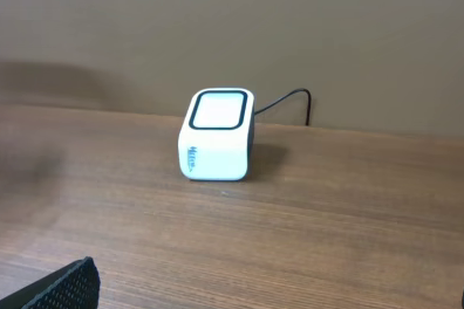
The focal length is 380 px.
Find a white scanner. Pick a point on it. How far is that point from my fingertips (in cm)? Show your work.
Where the fingertips would meet: at (280, 279), depth ≈ 9.5 cm
White scanner: at (216, 139), depth ≈ 47.7 cm
Ahead = object depth − fingertip depth = 47.7 − 9.5 = 38.2 cm
Right of the fingertips ≈ -8.1 cm
Down from the fingertips ≈ -3.6 cm
Total distance = √(ahead² + right² + down²) = √(38.2² + (-8.1)² + (-3.6)²) = 39.2 cm
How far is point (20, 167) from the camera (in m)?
0.543
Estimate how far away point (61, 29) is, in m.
0.695
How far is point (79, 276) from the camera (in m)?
0.086
